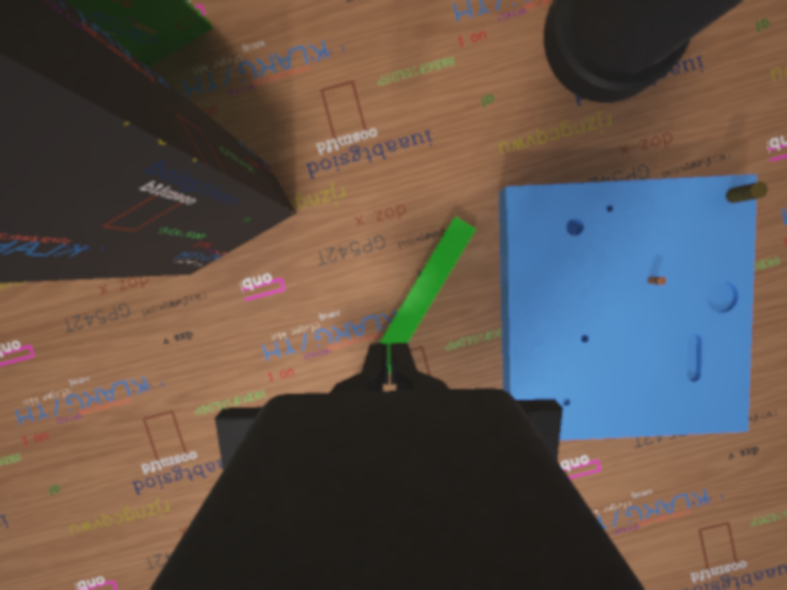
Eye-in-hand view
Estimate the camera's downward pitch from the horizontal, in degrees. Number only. 85
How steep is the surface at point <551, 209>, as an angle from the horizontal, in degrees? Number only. 0
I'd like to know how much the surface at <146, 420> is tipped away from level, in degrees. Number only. 0
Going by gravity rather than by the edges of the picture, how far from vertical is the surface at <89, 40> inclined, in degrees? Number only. 0
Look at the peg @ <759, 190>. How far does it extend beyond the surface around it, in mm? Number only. 16
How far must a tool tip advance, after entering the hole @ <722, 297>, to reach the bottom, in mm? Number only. 4
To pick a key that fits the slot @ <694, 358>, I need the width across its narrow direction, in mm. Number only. 9
